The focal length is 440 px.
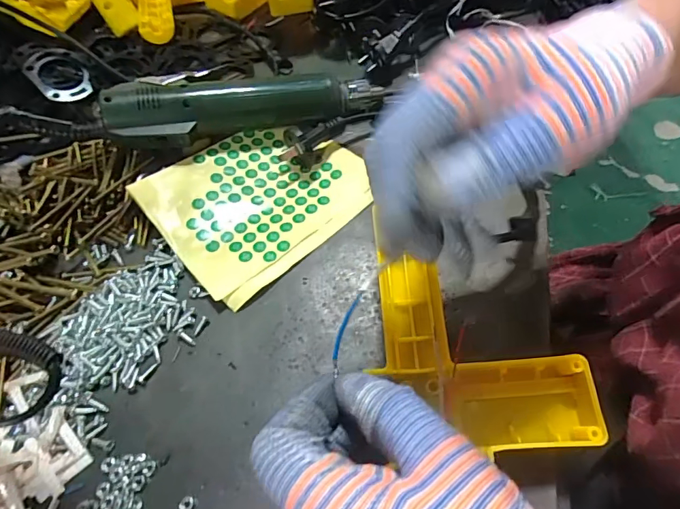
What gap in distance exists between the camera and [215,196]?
0.337 m

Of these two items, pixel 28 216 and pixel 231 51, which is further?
pixel 231 51

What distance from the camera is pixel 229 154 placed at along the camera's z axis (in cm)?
35.7

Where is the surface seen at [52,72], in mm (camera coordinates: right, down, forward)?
(-278, -176, 425)

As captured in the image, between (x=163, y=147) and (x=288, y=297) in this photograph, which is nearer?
(x=288, y=297)

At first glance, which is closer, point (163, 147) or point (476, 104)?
point (476, 104)

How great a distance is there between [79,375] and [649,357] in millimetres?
322

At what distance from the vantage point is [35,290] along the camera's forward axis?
0.303m

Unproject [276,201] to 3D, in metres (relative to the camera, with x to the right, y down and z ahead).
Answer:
(-0.049, -0.041, 0.335)

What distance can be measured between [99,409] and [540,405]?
25.1 centimetres

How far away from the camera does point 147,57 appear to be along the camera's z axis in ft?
1.443

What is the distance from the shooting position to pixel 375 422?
6.49 inches

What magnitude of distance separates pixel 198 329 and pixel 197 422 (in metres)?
0.057

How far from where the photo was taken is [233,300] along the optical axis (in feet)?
0.959

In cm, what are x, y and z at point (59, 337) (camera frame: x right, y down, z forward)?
(-17.5, 5.1, 28.0)

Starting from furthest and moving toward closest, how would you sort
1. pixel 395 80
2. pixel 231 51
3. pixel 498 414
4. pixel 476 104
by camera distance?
pixel 231 51 → pixel 395 80 → pixel 498 414 → pixel 476 104

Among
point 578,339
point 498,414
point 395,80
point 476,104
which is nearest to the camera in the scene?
point 476,104

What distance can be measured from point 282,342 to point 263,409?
0.136ft

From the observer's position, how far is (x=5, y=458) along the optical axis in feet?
0.799

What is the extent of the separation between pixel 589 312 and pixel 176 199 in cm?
31.6

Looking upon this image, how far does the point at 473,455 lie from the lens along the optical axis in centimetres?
14.9

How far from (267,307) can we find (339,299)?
4.8 centimetres

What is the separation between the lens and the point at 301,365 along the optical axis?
0.270 m
